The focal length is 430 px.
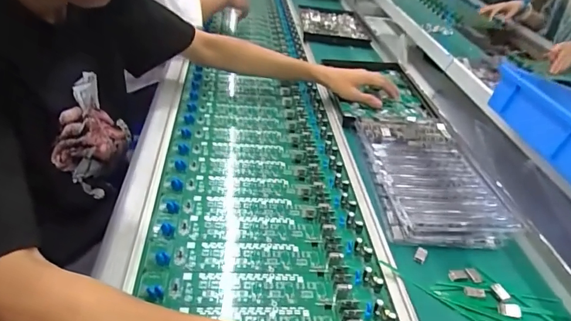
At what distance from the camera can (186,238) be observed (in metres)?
0.541

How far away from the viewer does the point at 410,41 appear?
1.456 meters

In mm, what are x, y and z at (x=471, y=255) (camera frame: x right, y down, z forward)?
(239, 122, 554)

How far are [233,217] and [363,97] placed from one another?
0.409 m

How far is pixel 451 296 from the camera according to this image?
50.3 cm

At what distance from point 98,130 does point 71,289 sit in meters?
0.383

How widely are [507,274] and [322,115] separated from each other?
1.423ft

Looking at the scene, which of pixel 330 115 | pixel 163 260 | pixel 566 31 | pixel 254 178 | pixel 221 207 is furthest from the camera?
pixel 566 31

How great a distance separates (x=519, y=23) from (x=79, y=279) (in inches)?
69.63

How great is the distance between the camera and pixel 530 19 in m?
1.657

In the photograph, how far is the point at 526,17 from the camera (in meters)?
1.662

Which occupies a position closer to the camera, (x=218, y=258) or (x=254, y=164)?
(x=218, y=258)

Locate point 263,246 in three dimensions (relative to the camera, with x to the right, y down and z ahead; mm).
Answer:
(-28, 109, 544)

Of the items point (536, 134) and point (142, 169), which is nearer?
point (142, 169)

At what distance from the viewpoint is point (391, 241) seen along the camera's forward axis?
22.13 inches

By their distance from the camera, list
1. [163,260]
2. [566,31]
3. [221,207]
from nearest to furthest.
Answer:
[163,260]
[221,207]
[566,31]

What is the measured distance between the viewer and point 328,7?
1468 mm

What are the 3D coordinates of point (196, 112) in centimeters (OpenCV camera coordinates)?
(-16.6, -9.1, 80.7)

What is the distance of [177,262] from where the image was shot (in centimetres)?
50.6

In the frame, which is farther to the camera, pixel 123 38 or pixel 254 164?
pixel 123 38

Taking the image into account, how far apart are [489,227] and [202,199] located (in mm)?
389

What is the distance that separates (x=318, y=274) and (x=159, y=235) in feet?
0.664

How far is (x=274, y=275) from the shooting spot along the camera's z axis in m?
0.512
